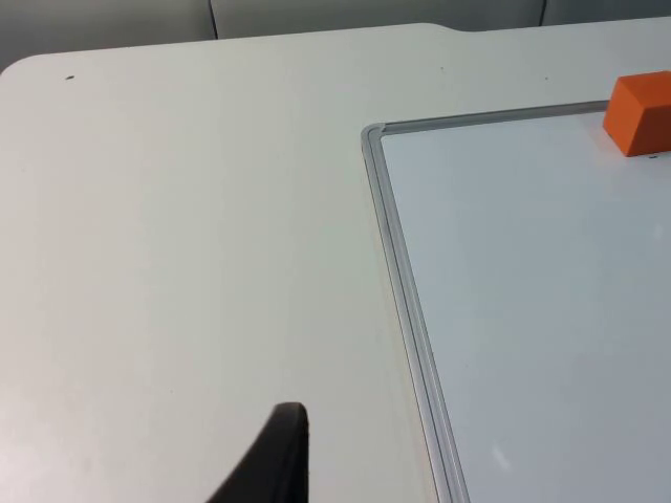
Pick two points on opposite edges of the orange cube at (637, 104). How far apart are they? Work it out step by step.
True span ≈ 6.8 cm
Endpoints: (637, 74), (637, 154)
Apparent span = 154 − 74 = 80 px
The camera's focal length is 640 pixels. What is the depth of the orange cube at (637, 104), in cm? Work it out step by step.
Distance = focal length × true span ÷ apparent span = 640 × 6.8 ÷ 80 = 54.4 cm
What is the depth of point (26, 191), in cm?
57.7
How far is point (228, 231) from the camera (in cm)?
53.4
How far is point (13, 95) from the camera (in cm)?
68.5
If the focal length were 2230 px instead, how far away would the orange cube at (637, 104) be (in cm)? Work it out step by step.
Distance = focal length × true span ÷ apparent span = 2230 × 6.8 ÷ 80 = 189.6 cm
